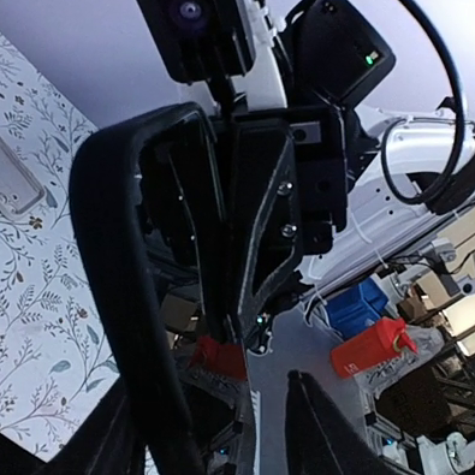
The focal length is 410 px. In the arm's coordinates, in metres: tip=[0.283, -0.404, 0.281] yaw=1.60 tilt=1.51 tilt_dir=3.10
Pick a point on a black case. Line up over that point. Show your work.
Black case: at (117, 297)
Going straight down, the gripper lands: left of the picture
Error right in the picture ≈ -0.042 m, ignoring height (the point only appears right of the landing spot because of the viewpoint)
Error up in the picture ≈ -0.006 m
Picture right, in the arm's axes = (cos(yaw), sin(yaw)) = (cos(1.60), sin(1.60)) = (-0.029, 1.000)
Picture up, in the arm's axes = (-sin(yaw), cos(yaw)) = (-1.000, -0.029)
Move = error right · picture right + error up · picture up = -0.042 · (-0.029, 1.000) + (-0.006) · (-1.000, -0.029) = (0.007, -0.042) m
New position = tip + move = (0.283, -0.404) + (0.007, -0.042) = (0.290, -0.446) m
Distance to move = √(0.007² + (-0.042)²) = 0.043 m
Lined up before moving (within 0.02 m)? 0.043 ≥ 0.02, so no
